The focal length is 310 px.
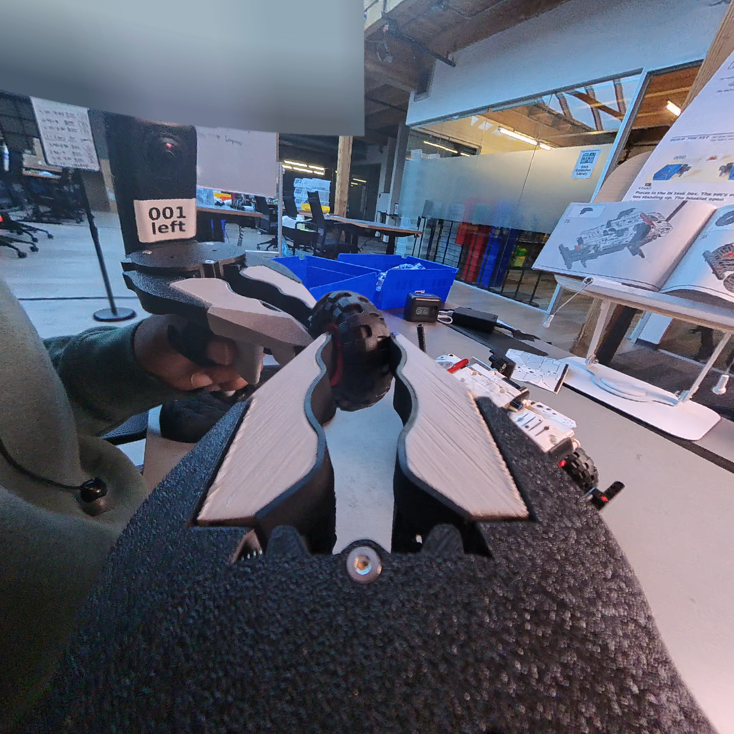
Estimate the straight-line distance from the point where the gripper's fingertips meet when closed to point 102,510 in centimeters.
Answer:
20.2

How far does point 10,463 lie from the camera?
160 mm

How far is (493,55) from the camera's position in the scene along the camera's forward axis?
3960 mm

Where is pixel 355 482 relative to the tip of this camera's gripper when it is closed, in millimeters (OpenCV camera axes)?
(-10, 120, 128)

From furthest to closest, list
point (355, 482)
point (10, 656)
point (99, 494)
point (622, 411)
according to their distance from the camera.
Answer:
point (622, 411) > point (355, 482) > point (99, 494) > point (10, 656)

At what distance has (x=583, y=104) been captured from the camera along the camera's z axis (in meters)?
3.590

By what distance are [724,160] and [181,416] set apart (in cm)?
75.5

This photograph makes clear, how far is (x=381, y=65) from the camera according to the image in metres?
5.000

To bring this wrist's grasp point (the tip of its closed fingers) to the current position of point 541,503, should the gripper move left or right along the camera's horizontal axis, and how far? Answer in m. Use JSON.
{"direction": "right", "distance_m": 0.037}

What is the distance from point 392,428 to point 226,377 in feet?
0.643

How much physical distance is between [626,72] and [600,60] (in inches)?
12.62

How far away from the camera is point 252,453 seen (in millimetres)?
76

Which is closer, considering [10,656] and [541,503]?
[541,503]

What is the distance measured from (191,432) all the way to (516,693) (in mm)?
318

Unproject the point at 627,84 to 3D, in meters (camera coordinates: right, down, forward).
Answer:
(2.615, -2.841, 3.095)

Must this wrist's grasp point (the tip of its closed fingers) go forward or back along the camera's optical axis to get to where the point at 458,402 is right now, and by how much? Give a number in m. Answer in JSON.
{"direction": "back", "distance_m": 0.059}

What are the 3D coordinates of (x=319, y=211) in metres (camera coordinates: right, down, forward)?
(-0.541, -1.781, 3.529)

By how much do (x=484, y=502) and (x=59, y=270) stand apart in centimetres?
431.0

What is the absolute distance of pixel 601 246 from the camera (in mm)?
493

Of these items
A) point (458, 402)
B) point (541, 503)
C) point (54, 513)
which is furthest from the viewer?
point (54, 513)

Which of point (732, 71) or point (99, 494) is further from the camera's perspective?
point (732, 71)

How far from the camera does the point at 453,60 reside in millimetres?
4513

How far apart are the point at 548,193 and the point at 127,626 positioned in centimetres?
501.7

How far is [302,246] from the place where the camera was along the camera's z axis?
3.043m

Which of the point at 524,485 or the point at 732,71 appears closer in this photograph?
the point at 524,485

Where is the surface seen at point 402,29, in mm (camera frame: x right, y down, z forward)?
(516, -4877, 4447)

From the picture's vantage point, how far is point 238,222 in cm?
293.8
